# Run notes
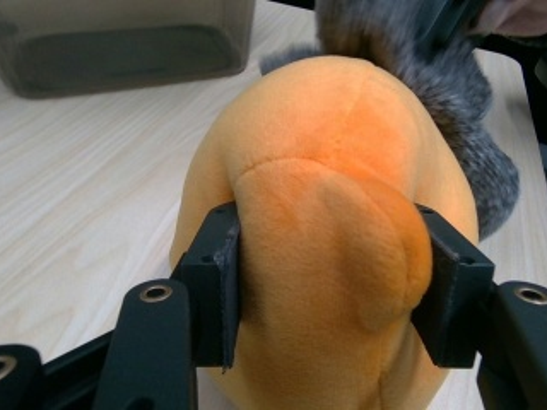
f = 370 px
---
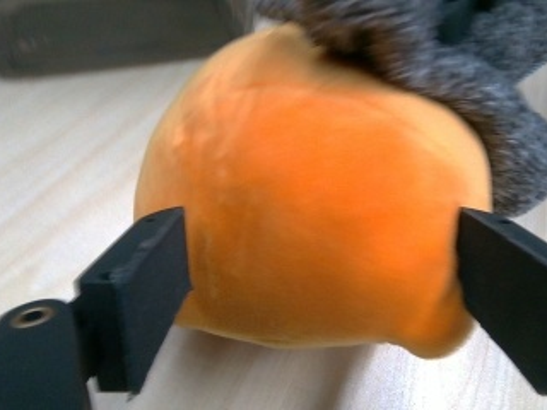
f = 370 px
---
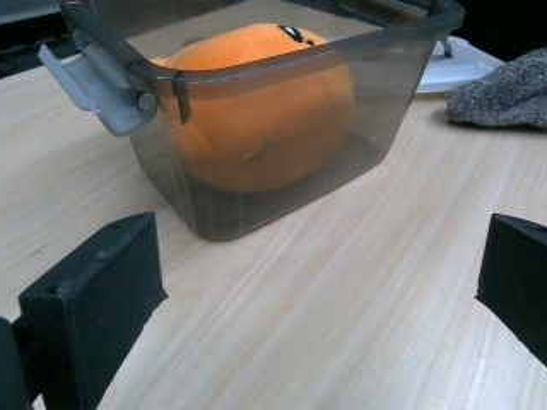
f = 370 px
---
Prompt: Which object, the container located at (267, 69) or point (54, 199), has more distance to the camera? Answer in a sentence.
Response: For the container located at (267, 69) versus point (54, 199), the deeper object is point (54, 199).

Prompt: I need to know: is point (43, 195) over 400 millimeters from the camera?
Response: No.

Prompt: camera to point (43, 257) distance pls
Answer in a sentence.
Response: Looking through the camera, point (43, 257) is about 245 millimeters away.

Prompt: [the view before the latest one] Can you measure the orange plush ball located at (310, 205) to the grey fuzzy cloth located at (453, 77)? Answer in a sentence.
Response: A straight line from the orange plush ball located at (310, 205) to the grey fuzzy cloth located at (453, 77) would be 55 millimeters long.

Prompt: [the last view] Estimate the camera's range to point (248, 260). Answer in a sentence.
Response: The distance between the lens and point (248, 260) is 249 millimeters.

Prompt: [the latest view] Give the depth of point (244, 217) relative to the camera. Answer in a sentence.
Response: Point (244, 217) sits 251 millimeters from the camera.

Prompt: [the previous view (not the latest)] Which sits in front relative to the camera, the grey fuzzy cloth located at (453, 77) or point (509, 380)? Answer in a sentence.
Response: The grey fuzzy cloth located at (453, 77) and point (509, 380) differ in depth, and the closer of them is the grey fuzzy cloth located at (453, 77).

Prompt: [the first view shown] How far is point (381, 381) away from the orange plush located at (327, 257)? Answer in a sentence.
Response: The orange plush located at (327, 257) lies at a distance from point (381, 381) of about 30 millimeters.

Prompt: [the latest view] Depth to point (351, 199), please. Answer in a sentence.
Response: Point (351, 199) is at a depth of 295 millimeters.

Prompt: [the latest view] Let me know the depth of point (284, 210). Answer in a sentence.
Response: Point (284, 210) is at a depth of 274 millimeters.

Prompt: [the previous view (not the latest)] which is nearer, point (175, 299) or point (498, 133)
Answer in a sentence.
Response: Of point (498, 133) and point (175, 299), the one nearer the lens is point (175, 299).

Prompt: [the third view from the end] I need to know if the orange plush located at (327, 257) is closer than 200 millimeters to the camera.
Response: Yes.

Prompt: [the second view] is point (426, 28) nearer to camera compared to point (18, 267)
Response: Yes.

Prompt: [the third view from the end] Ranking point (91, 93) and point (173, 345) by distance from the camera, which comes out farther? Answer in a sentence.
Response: Seen from the camera, of point (91, 93) and point (173, 345) the further one is point (91, 93).

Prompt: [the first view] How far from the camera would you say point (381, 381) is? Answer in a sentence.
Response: The range from the camera to point (381, 381) is 79 millimeters.

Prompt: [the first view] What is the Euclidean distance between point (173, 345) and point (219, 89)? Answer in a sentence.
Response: The real-world distance between point (173, 345) and point (219, 89) is approximately 296 millimeters.

